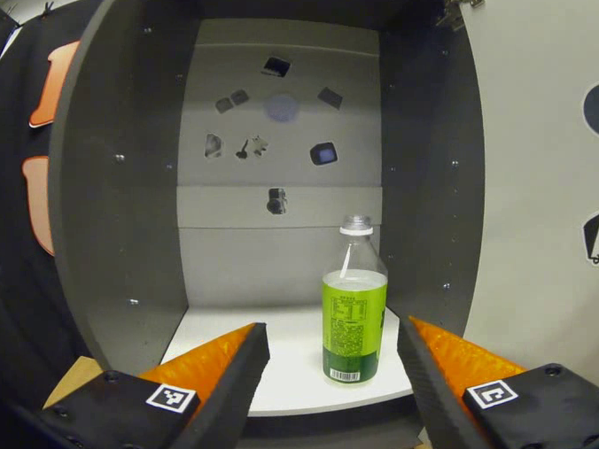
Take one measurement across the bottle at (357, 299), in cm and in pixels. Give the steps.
Real span: about 5.5 cm
Edges: (322, 299), (385, 299)
Apparent span = 385 - 322 = 63 px
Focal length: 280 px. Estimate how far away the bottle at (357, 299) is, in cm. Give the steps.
Depth = focal length * real span / apparent span = 280 * 5.5 / 63 = 24.4 cm
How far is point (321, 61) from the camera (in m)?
0.468
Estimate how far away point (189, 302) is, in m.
0.430
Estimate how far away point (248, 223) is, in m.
0.445
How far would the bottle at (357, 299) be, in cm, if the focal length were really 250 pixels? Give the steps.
Depth = focal length * real span / apparent span = 250 * 5.5 / 63 = 21.8 cm
